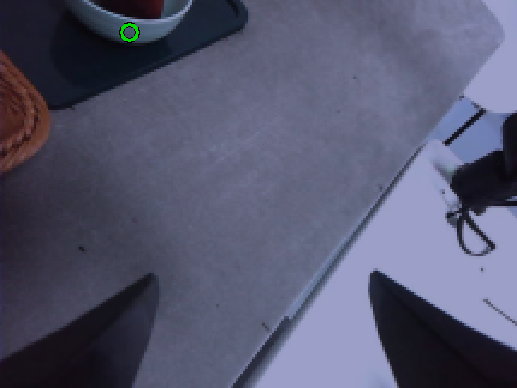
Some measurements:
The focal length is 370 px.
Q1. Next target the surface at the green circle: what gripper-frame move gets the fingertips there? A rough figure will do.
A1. 117 mm to the left, 90 mm up and 241 mm forward

